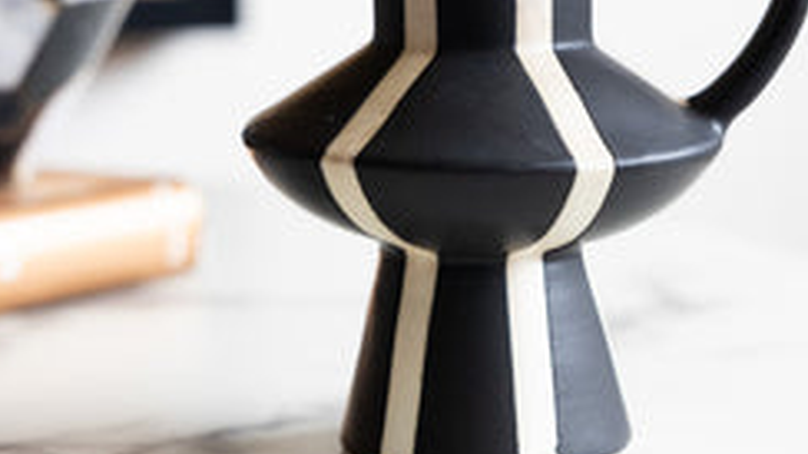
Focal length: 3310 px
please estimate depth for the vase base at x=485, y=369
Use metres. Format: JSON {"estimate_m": 0.942}
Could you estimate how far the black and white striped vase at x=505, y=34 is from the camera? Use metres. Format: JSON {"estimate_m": 0.946}
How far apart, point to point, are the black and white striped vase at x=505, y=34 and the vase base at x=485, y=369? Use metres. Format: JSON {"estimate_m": 0.095}
